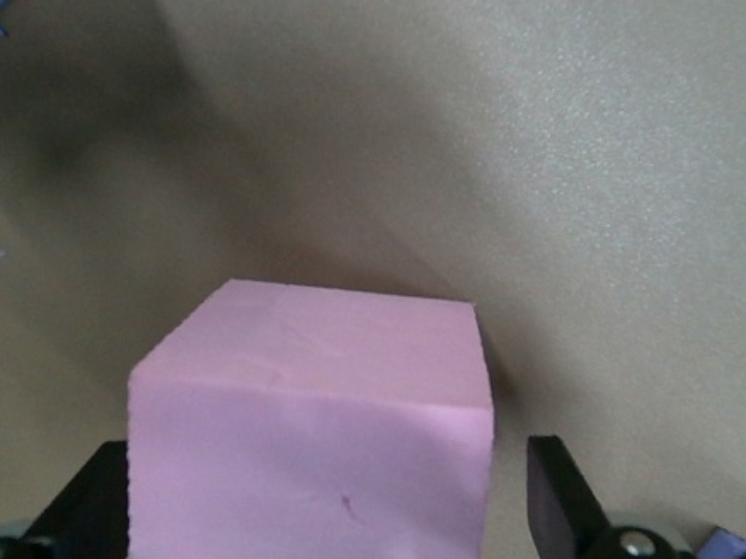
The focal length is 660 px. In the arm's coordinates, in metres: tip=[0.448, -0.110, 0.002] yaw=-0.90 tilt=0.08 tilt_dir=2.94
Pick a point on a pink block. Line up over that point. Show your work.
Pink block: at (312, 421)
Spot straight below the gripper: (335, 450)
Offset right in the picture ≈ 0.003 m
Offset up in the picture ≈ 0.035 m
Picture right, in the arm's axes = (cos(yaw), sin(yaw)) = (cos(-0.90), sin(-0.90)) = (0.622, -0.783)
Picture up, in the arm's axes = (-sin(yaw), cos(yaw)) = (0.783, 0.622)
Move = offset right × picture right + offset up × picture up = 0.003 × (0.622, -0.783) + 0.035 × (0.783, 0.622) = (0.029, 0.019) m
Target = tip + move = (0.448, -0.110) + (0.029, 0.019) = (0.477, -0.091) m
Distance to move = √(0.029² + 0.019²) = 0.035 m
Lined up to begin with (within 0.02 m)? 0.035 ≥ 0.02, so no
